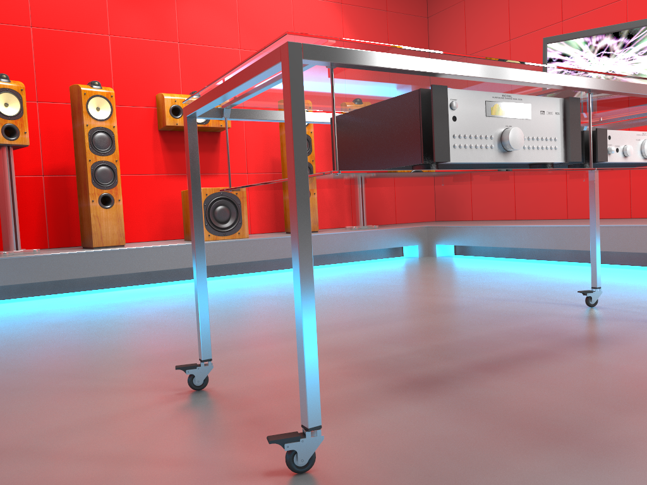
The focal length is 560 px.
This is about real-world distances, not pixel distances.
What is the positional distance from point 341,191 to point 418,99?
3981mm

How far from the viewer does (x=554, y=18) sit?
14.1 feet

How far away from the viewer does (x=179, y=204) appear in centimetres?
430

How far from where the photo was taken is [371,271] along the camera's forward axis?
12.0 ft

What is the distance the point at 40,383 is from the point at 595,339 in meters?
1.55

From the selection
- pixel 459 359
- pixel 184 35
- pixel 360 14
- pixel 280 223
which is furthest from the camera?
pixel 360 14

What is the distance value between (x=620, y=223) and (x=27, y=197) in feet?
12.4

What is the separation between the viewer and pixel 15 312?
2724 millimetres

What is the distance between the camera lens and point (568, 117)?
4.05 feet

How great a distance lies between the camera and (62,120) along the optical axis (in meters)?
3.88

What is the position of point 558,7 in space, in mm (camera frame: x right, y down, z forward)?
(1785, -1780, 4250)

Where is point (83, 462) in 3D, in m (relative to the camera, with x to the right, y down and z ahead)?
(-0.42, 0.38, 0.98)

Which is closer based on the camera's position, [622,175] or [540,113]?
[540,113]

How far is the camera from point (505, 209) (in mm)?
4837

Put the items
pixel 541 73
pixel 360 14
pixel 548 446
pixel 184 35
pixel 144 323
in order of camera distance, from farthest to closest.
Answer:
pixel 360 14
pixel 184 35
pixel 144 323
pixel 541 73
pixel 548 446

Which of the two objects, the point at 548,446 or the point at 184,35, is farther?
the point at 184,35

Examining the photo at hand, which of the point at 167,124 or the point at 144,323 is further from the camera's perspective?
the point at 167,124

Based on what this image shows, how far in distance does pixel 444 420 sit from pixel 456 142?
54cm

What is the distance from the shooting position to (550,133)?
1220mm

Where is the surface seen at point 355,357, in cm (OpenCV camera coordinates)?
(9, 32, 157)

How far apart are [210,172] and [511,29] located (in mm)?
2742

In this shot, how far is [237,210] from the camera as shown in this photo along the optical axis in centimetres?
389

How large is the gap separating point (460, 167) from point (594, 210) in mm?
1114
